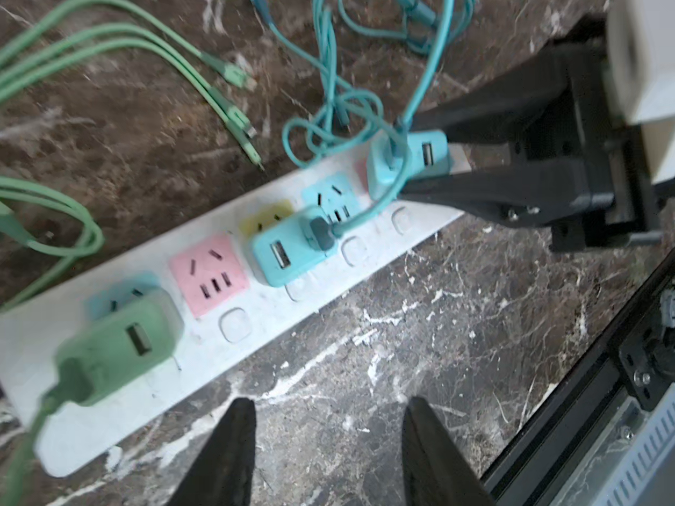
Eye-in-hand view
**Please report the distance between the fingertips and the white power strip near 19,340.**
0.163 metres

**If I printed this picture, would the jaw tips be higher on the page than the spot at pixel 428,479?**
yes

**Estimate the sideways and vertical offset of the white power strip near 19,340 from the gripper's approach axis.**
left by 0.145 metres, down by 0.038 metres

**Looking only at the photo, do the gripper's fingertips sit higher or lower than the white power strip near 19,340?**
lower

